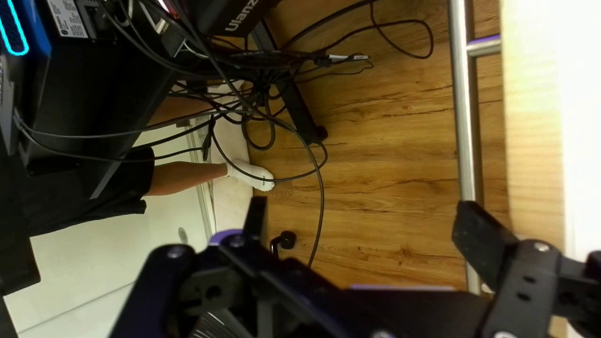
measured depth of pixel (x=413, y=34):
91.4 cm
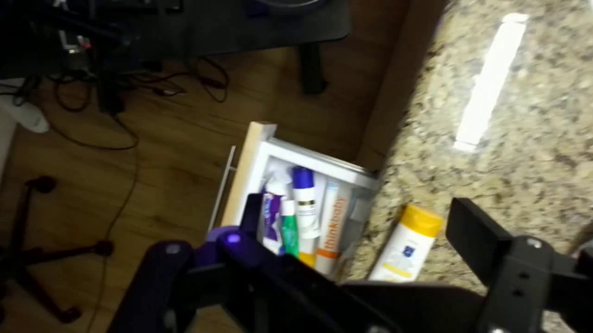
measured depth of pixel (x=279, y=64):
125.0 cm
